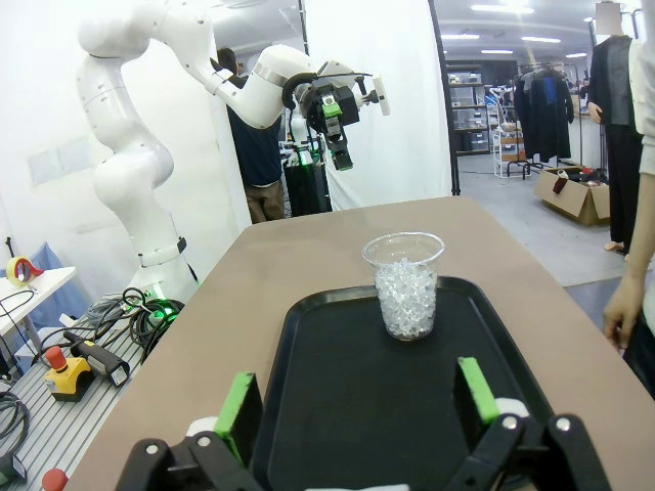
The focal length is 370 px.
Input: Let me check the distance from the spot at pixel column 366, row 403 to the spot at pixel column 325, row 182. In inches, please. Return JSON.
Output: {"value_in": 102.7}
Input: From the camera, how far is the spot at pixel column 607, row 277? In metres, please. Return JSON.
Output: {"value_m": 1.818}
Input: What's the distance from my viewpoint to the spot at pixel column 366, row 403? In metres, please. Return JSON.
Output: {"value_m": 0.339}
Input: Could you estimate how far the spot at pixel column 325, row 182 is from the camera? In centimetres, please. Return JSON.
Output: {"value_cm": 284.7}
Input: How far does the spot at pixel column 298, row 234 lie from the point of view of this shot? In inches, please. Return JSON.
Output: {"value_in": 32.1}
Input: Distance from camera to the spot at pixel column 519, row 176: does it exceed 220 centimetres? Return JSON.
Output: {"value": true}
